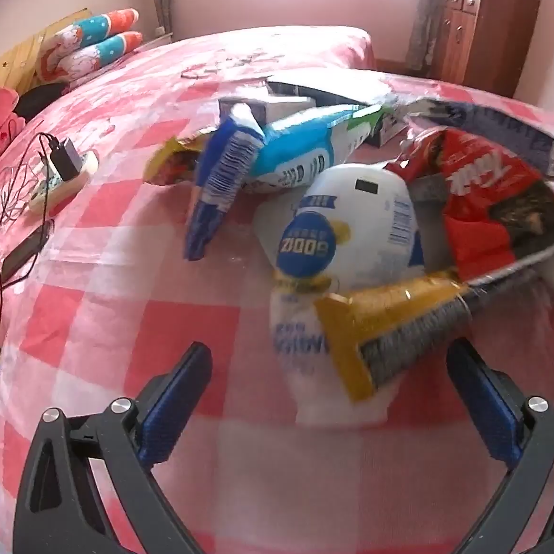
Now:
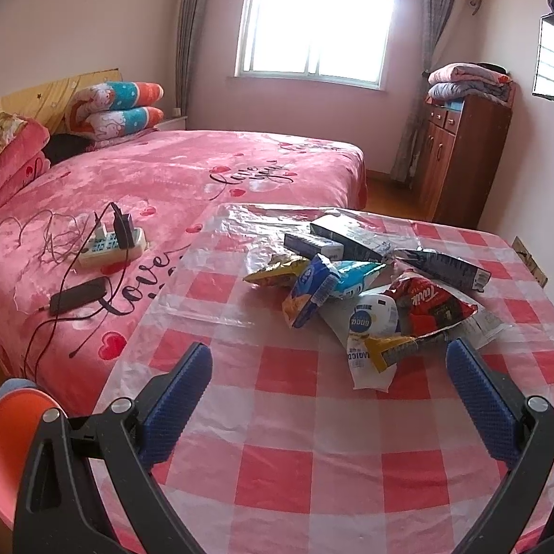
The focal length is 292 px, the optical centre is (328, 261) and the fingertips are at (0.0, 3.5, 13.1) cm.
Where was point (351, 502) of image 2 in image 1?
out of view
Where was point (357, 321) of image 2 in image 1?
[294, 246]
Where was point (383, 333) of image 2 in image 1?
[374, 273]
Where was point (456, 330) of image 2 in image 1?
[550, 267]
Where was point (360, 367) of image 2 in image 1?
[306, 375]
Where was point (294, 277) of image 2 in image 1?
[198, 157]
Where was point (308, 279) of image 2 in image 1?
[204, 154]
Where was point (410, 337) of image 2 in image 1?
[448, 281]
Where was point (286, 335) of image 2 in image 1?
[186, 276]
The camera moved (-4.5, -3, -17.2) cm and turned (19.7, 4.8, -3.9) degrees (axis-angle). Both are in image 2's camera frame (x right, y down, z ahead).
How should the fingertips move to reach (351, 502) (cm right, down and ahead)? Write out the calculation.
In image 1: out of view, so can't triangulate
Depth by eye: about 16.2 cm
Right of the camera: about 1.7 cm
Down from the camera: about 18.0 cm
Offset = (right, down, depth) - fingertips = (1.7, 18.0, 16.2) - (0.0, 3.5, 13.1) = (1.7, 14.5, 3.1) cm
Between the fingers? no
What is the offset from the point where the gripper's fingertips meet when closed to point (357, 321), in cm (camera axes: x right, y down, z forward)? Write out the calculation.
In image 1: (294, 246)
Lens distortion: small
Corrected for the turn = (294, 246) rotated by (-19.7, -4.8, 3.9) degrees = (264, 346)
Parallax in x = 264 - 357 = -93 px
Pixels from centre = 264 - 328 = -64 px
Depth = (focal length * move right - pixels from centre * move ahead) / parallax = (292 * (-4.5) - (-64) * (-17.2)) / (-93) = (-1314 - 1100.8) / (-93) = -2414.8 / (-93) = 26.0 cm
Right of the camera: about 2.6 cm
Down from the camera: about 5.5 cm
Offset = (right, down, depth) - fingertips = (2.6, 5.5, 26.0) - (0.0, 3.5, 13.1) = (2.6, 2.0, 12.9) cm
Between the fingers? no
